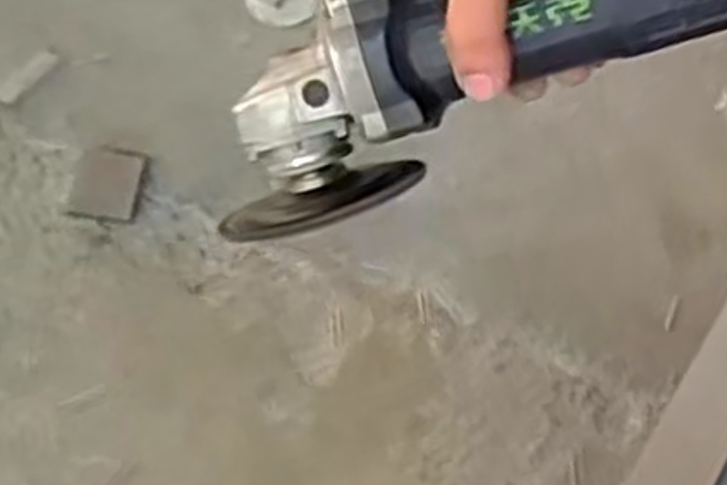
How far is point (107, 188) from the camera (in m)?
1.50
